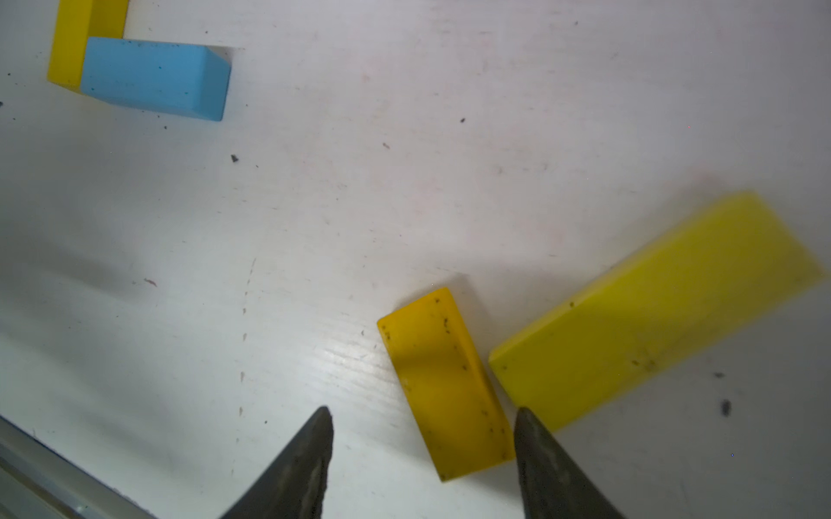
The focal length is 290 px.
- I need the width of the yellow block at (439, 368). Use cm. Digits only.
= 3.0
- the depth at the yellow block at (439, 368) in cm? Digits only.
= 10.4
